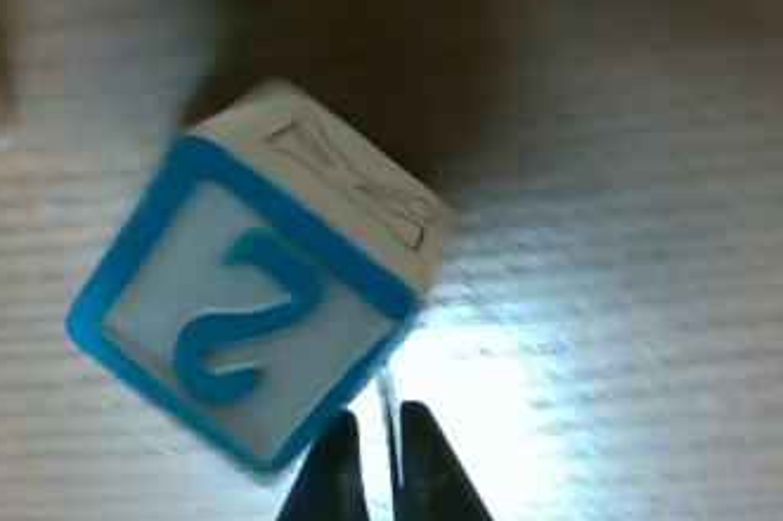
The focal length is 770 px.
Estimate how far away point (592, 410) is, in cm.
11.7
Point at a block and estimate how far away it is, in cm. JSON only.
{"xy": [259, 285], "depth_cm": 7.5}
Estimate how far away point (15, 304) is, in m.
0.117
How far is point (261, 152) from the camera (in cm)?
7.9
